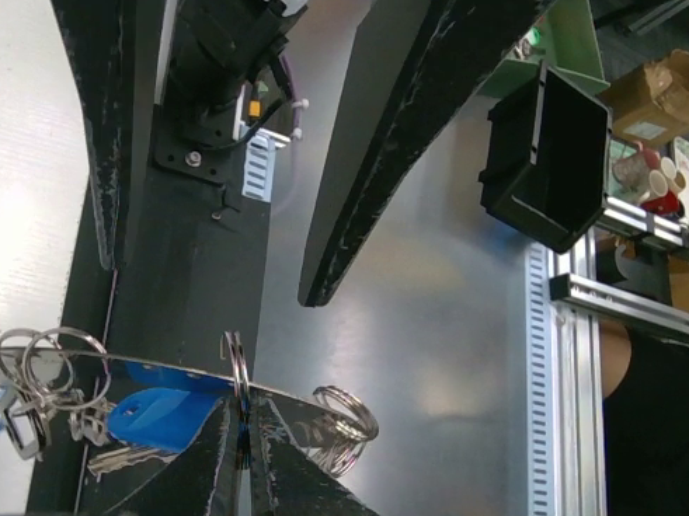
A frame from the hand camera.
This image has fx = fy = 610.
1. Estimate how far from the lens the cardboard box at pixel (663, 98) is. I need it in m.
Around 2.27 meters.
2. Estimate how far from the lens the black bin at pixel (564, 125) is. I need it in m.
Around 0.73 meters.
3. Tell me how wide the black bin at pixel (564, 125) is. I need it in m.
Something like 0.15 meters.
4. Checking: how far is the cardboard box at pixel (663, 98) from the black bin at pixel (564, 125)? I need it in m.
They're about 2.03 meters apart.
